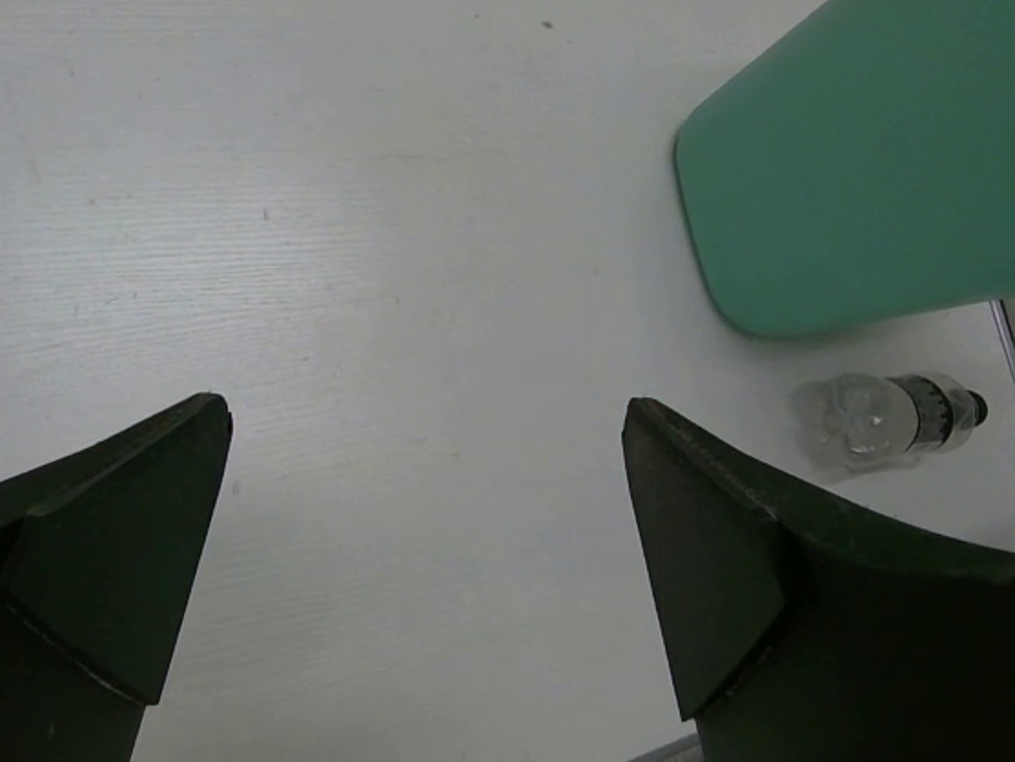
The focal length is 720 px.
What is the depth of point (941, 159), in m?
0.331
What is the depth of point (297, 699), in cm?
36.4
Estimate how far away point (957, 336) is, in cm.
59.5
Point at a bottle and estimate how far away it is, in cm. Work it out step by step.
Location: (864, 423)
Edge pixels: (890, 378), (890, 463)
Size in pixels = 463 - 378 = 85 px
Actual size ≈ 5.9 cm
Depth = focal length · actual size / size in pixels = 720 · 5.9 / 85 = 50.0 cm
